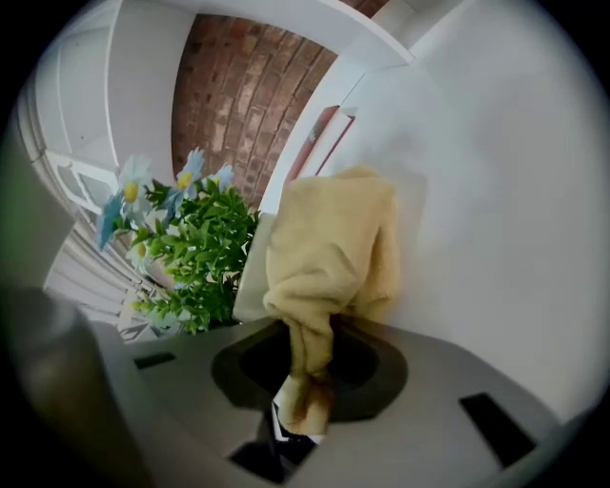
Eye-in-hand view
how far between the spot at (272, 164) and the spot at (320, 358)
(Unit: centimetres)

62.5 centimetres

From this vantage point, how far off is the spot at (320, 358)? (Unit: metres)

0.083 metres

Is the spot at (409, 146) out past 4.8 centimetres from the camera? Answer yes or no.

yes

